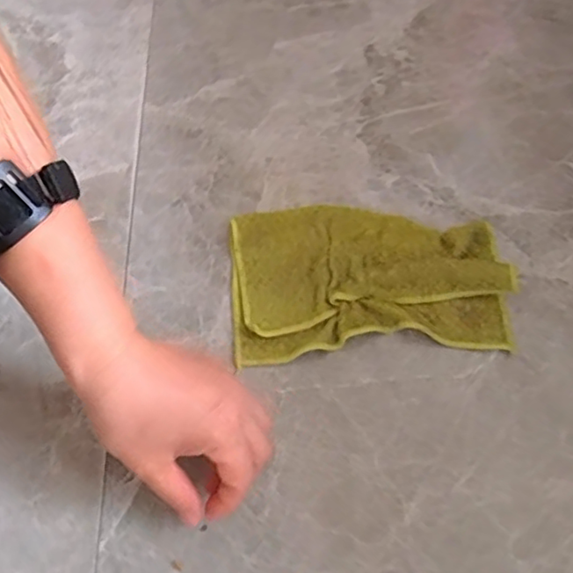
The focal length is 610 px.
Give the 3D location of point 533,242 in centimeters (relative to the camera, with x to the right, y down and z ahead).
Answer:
(19.6, -3.6, 50.0)

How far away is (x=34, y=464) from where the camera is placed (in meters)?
0.42

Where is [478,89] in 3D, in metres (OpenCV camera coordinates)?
(0.187, -0.193, 0.593)

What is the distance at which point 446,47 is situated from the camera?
2.016ft

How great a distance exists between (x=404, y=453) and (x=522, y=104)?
35.2 cm

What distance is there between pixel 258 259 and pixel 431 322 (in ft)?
0.46

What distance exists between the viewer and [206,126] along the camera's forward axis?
0.55 meters

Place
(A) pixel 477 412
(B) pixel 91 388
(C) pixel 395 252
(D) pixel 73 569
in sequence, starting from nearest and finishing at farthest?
1. (B) pixel 91 388
2. (D) pixel 73 569
3. (A) pixel 477 412
4. (C) pixel 395 252

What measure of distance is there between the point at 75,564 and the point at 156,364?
0.15m

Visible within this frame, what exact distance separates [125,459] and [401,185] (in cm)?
32.1

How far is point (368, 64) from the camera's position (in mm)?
598

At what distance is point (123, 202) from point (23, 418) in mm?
189

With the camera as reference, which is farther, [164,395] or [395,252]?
[395,252]

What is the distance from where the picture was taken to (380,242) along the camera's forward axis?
496 mm

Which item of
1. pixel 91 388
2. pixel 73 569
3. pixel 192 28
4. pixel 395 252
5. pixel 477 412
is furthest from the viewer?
pixel 192 28

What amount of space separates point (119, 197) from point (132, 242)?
4.8 centimetres

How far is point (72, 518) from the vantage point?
0.41 m

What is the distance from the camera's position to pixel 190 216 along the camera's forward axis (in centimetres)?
51.0

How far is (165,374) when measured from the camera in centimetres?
34.5

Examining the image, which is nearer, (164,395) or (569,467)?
(164,395)

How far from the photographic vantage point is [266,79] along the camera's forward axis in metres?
0.59

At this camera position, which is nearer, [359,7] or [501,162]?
[501,162]

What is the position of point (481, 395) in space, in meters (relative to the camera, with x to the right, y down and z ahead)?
(0.135, 0.075, 0.444)
